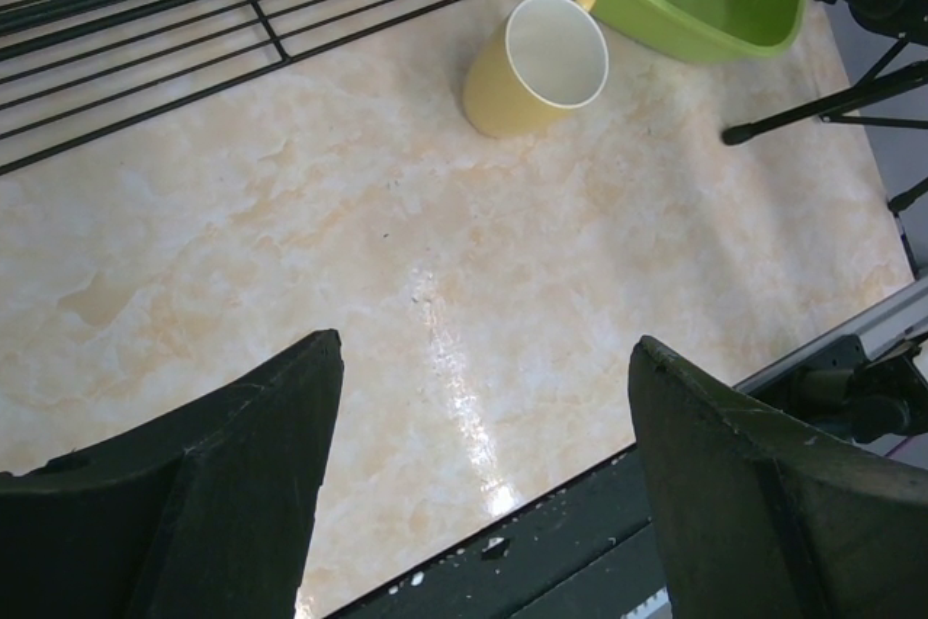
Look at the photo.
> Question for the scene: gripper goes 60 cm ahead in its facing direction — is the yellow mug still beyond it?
No.
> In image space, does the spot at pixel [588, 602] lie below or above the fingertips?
Below.
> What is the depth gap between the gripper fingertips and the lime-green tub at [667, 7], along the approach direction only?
Approx. 40.3 cm.
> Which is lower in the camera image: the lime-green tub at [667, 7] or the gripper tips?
The gripper tips.
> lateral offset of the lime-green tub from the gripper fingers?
Right: 15.0 cm.
